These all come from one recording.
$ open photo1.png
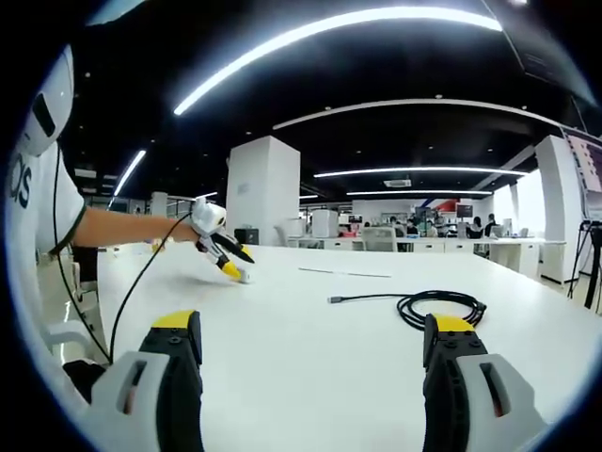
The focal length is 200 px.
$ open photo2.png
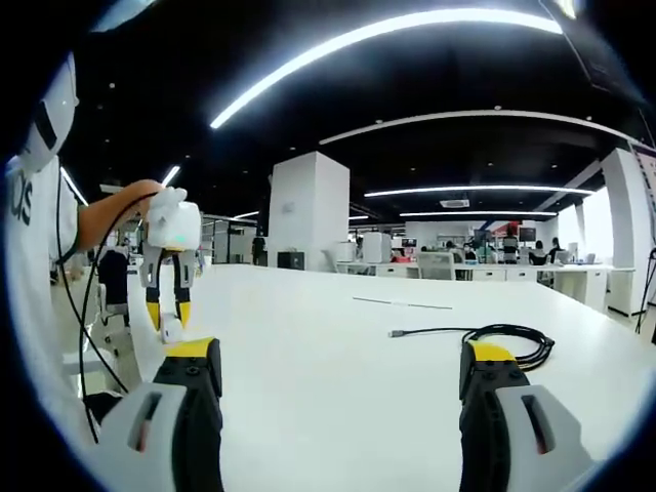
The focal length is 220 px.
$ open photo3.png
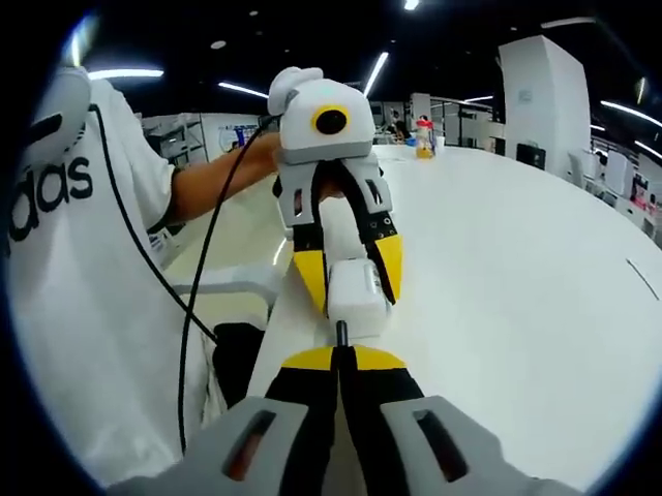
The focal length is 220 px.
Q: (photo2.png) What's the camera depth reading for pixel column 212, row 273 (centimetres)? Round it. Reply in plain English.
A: Roughly 110cm.
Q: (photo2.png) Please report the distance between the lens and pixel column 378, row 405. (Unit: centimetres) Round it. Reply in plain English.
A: It's roughly 16cm from the lens.
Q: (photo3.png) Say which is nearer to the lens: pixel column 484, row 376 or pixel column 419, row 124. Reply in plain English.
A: Pixel column 484, row 376 is nearer the lens.
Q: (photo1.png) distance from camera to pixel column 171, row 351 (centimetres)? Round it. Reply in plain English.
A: About 6cm.
